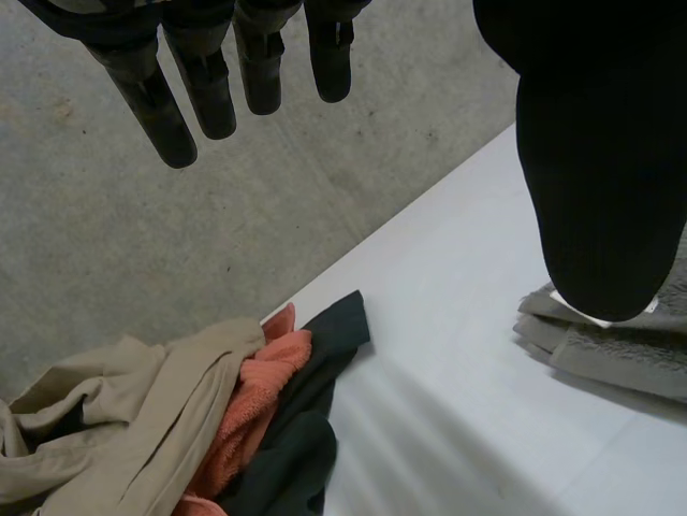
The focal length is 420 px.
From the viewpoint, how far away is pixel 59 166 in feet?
1.896

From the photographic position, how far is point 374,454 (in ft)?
0.972

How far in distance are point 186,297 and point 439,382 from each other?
1.537 feet

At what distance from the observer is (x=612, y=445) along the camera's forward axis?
21.1 cm

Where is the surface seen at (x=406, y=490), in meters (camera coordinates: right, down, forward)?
(0.038, 0.140, 0.257)

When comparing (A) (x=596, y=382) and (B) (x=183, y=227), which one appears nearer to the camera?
(A) (x=596, y=382)

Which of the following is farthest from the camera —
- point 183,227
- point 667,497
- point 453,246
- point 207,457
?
point 183,227

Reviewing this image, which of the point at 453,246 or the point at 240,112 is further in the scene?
the point at 240,112

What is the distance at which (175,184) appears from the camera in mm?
630

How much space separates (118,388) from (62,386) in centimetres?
12.3

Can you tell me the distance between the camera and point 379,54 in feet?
2.308

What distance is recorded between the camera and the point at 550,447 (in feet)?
0.746

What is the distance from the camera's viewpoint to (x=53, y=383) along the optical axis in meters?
0.432

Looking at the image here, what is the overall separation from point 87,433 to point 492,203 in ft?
1.634

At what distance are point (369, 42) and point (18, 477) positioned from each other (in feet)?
2.332

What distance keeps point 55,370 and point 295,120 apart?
1.545 feet

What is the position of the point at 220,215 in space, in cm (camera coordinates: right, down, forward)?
(-19.4, -7.2, 65.7)

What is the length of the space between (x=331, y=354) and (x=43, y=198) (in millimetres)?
478

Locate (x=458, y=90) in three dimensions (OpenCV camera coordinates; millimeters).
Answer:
(207, -310, 761)

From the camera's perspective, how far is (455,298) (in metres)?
0.400

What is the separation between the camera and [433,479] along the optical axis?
0.827ft

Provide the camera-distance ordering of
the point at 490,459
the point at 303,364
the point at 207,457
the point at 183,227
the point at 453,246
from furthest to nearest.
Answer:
the point at 183,227 → the point at 453,246 → the point at 303,364 → the point at 207,457 → the point at 490,459

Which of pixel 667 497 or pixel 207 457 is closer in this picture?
pixel 667 497
